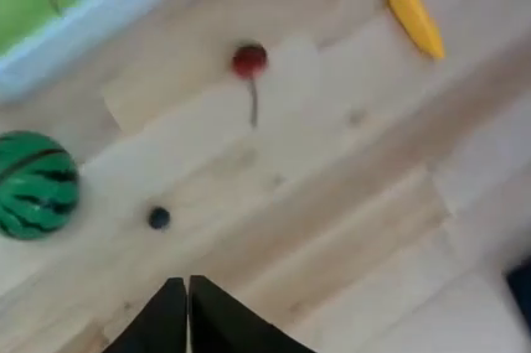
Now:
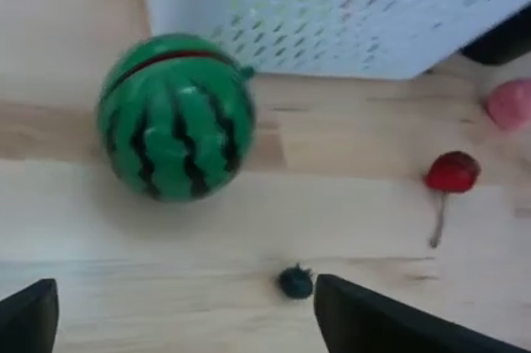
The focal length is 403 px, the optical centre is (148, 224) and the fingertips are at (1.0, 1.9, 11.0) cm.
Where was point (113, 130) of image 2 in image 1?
[0, 220]
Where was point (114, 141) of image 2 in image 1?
[4, 225]
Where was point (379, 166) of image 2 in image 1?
[193, 80]
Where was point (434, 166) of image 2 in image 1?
[235, 60]
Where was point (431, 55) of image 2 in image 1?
out of view
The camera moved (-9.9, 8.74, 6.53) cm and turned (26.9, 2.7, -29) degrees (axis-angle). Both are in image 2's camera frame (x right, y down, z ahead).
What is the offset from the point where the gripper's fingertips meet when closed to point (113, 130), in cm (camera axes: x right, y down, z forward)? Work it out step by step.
Match in image 1: (0, 220)
Lens distortion: small
Without the rotation = (0, 220) rotated by (-26.9, -2.7, 29) degrees = (-59, 328)
Parallax in y = 328 - 130 = 198 px
Pixels from centre = 328 - 224 = 104 px
Depth = (focal length * move down - pixels from centre * move ahead) / parallax = (403 * 8.74 - 104 * 6.53) / 198 = (3522.22 - 679.12) / 198 = 2843.1 / 198 = 14.4 cm
Right of the camera = (x - centre x) * depth / focal length = (113 - 148) * 14.4 / 403 = -1.3 cm
Down from the camera = (y - centre y) * depth / focal length = (130 - 224) * 14.4 / 403 = -3.4 cm
From the fingertips = (right, down, depth) - fingertips = (-1.3, -3.4, 14.4) - (1.0, 1.9, 11.0) = (-2.3, -5.3, 3.4) cm
Between the fingers? no
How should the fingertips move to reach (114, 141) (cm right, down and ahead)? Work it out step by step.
Match in image 1: (4, 225)
Lens distortion: small
Without the rotation = (4, 225) rotated by (-26.9, -2.7, 29) degrees = (-59, 335)
Parallax in y = 335 - 141 = 194 px
Pixels from centre = 335 - 224 = 111 px
Depth = (focal length * move down - pixels from centre * move ahead) / parallax = (403 * 8.74 - 111 * 6.53) / 194 = (3522.22 - 724.83) / 194 = 2797.39 / 194 = 14.4 cm
Right of the camera = (x - centre x) * depth / focal length = (114 - 148) * 14.4 / 403 = -1.2 cm
Down from the camera = (y - centre y) * depth / focal length = (141 - 224) * 14.4 / 403 = -3.0 cm
From the fingertips = (right, down, depth) - fingertips = (-1.2, -3.0, 14.4) - (1.0, 1.9, 11.0) = (-2.2, -4.9, 3.4) cm
Between the fingers? no
